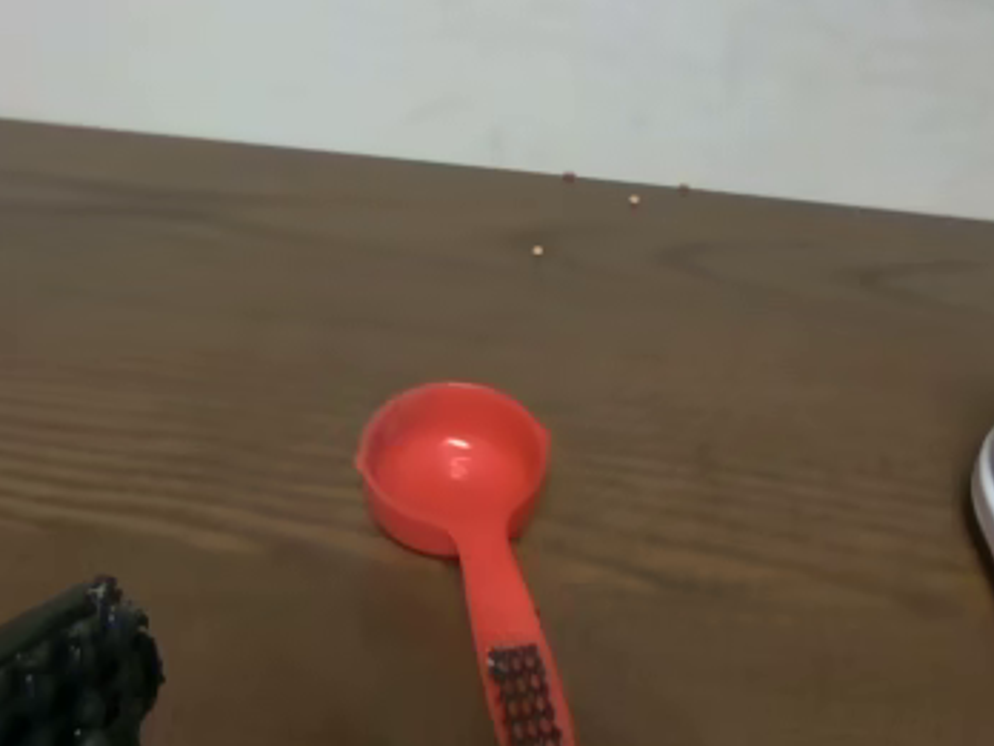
Input: My fingers vs the red scoop: how far apart, left to right?
A) right by 2.0 inches B) left by 2.0 inches
Output: B)
Input: Depth estimate for the red scoop, please.
A) 2.9 inches B) 13.7 inches C) 6.3 inches
Output: B)
